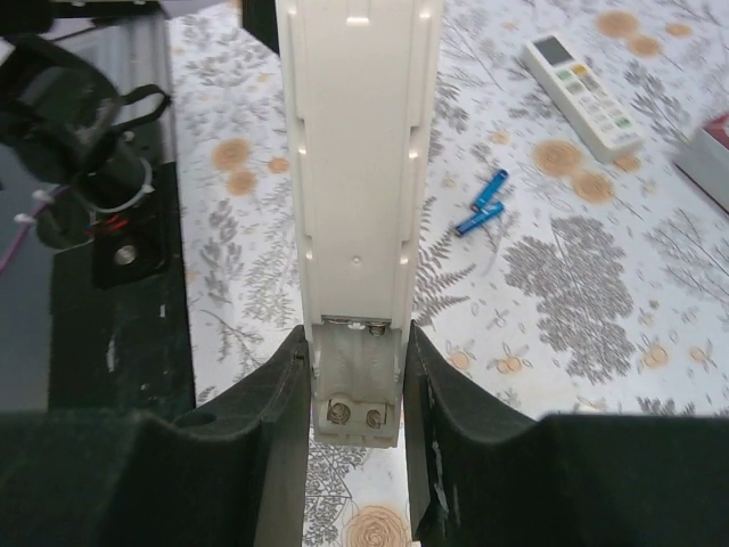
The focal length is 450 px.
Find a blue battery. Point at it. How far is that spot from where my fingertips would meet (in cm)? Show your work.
Where the fingertips would meet: pixel (360, 336), depth ~ 14.9 cm
Blue battery: pixel (484, 215), depth ~ 35.8 cm
Forward = object depth - fingertip depth = 35.8 - 14.9 = 20.9 cm
Right of the fingertips ~ 9.7 cm
Down from the fingertips ~ -6.9 cm
Straight-line distance = sqrt(forward**2 + right**2 + down**2) = sqrt(20.9**2 + 9.7**2 + (-6.9)**2) = 24.1 cm
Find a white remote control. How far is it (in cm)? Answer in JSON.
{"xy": [604, 124], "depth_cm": 36.5}
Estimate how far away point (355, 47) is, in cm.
8.2
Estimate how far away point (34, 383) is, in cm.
36.3
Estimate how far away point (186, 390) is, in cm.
34.1
